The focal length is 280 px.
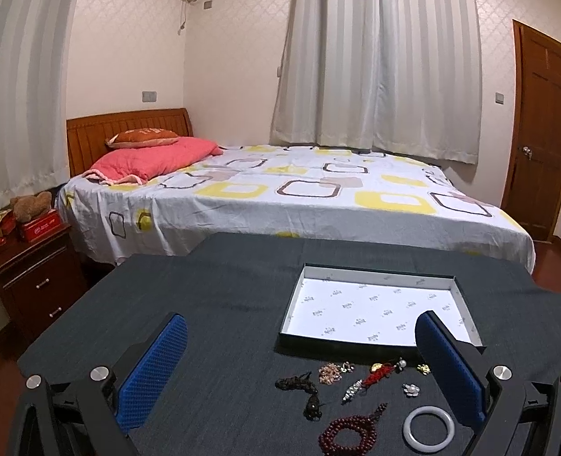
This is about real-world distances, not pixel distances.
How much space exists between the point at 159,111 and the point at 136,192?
1.254m

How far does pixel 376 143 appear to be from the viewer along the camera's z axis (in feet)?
6.387

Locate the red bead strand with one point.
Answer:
[348, 438]

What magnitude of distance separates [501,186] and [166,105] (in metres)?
2.946

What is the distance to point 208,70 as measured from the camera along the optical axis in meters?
2.069

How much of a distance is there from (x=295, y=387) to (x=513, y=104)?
256.9 cm

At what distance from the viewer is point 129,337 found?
0.396 metres

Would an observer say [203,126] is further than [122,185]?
Yes

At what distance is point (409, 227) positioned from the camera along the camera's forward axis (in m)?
0.731

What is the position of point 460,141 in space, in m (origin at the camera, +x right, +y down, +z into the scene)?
(1.369, -0.686, 1.720)

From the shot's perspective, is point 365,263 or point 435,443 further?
point 365,263

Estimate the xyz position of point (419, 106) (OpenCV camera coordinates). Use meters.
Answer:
(1.006, -0.912, 1.702)

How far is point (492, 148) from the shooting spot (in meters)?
1.697

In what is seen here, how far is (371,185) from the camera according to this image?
1032 millimetres

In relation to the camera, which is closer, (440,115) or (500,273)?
(500,273)

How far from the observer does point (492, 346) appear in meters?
0.335

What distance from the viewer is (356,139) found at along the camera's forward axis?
76.51 inches

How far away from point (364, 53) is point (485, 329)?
1.983m
